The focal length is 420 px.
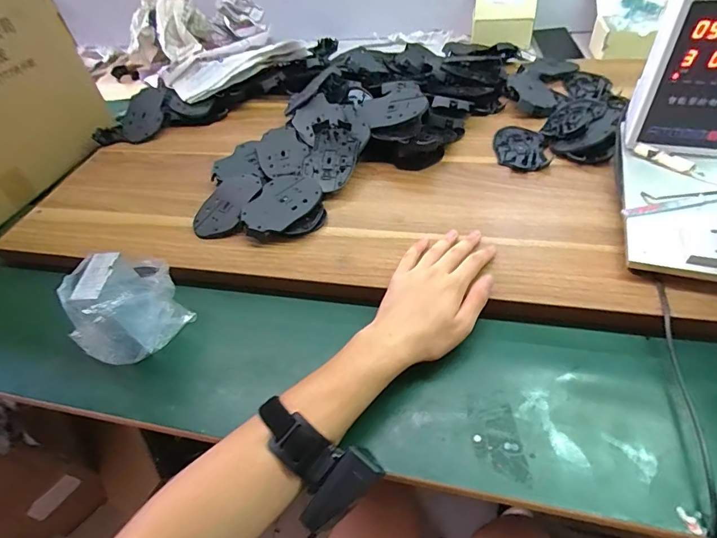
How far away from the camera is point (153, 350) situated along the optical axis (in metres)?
0.47

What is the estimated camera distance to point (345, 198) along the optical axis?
1.884ft

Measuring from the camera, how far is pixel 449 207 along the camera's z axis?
54.8 centimetres

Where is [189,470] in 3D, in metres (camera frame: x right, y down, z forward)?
(-0.135, 0.161, 0.336)

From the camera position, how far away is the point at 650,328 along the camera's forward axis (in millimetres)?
410

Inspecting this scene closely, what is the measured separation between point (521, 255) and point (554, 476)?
23.0 cm

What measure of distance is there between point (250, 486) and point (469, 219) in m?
0.38

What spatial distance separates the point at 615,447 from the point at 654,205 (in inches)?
10.78

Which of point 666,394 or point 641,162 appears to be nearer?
point 666,394

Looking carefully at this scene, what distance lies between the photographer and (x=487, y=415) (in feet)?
1.27

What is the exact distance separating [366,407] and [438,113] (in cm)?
49.2

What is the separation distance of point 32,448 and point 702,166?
1195mm

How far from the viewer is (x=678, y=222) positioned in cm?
45.0

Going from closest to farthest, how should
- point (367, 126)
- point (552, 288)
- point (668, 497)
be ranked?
point (668, 497) < point (552, 288) < point (367, 126)

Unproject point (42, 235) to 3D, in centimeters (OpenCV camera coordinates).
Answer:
(-41.9, -4.4, 55.7)

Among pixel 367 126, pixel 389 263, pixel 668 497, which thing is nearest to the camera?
pixel 668 497

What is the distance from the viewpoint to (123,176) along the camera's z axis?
65.2 cm

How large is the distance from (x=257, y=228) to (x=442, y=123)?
13.32 inches

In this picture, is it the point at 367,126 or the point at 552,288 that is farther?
the point at 367,126

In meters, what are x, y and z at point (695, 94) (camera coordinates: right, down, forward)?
(0.387, -0.201, 0.484)

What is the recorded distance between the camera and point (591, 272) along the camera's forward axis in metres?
0.45

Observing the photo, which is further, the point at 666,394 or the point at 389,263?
the point at 389,263

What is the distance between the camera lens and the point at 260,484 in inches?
12.78
